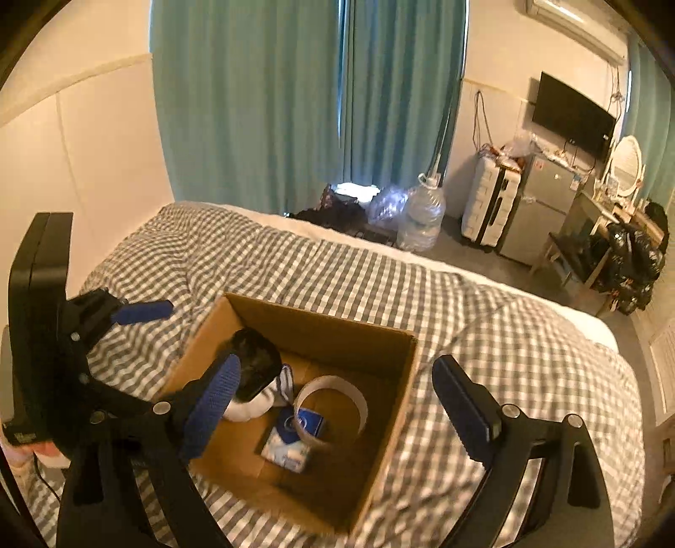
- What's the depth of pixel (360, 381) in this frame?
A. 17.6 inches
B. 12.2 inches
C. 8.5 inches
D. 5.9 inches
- B.
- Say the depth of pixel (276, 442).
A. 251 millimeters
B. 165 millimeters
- A.
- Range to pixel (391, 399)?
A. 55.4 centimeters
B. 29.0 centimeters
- B.
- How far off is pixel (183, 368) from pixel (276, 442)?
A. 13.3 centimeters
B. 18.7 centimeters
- A.
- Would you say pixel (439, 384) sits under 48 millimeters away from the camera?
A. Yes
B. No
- B.
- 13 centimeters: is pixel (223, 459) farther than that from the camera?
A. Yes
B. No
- A.
